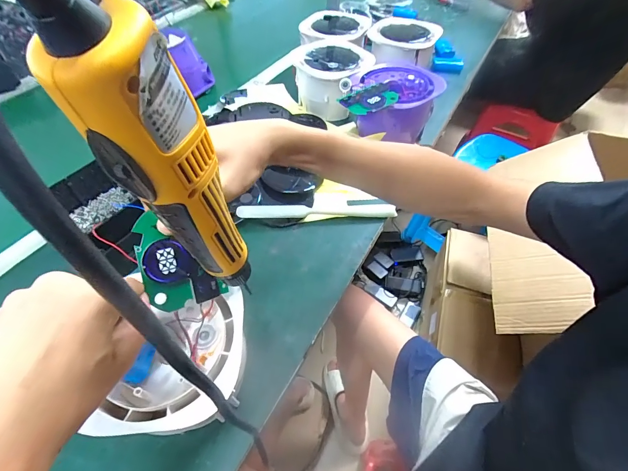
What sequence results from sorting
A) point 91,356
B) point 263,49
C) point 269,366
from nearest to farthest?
point 91,356 < point 269,366 < point 263,49

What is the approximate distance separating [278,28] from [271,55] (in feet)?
0.281

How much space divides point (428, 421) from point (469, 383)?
0.092 metres

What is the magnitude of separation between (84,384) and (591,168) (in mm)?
1071

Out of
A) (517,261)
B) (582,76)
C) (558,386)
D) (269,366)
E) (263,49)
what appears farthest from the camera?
(582,76)

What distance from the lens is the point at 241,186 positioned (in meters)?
0.250

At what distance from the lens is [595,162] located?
0.809 metres

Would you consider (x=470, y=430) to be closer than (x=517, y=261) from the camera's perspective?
Yes

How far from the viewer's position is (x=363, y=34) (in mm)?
674

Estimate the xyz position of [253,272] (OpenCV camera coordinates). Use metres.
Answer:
(-0.081, 0.049, 0.439)

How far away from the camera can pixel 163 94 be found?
0.375 ft

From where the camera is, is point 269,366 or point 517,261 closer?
point 269,366

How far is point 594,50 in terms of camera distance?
1091mm

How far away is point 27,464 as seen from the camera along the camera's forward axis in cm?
14.2

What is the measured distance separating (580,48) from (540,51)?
0.433 feet

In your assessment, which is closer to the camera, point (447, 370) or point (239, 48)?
point (447, 370)

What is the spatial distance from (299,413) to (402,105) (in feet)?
2.931

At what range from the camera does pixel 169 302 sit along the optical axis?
0.860ft

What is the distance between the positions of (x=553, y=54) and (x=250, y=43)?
1013 mm

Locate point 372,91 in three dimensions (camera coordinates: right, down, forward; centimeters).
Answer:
(9.2, -22.9, 51.8)

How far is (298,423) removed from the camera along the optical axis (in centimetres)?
96.8

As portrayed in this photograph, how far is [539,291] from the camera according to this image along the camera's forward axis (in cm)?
57.4

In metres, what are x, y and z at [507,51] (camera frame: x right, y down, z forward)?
(0.651, -0.618, 1.099)
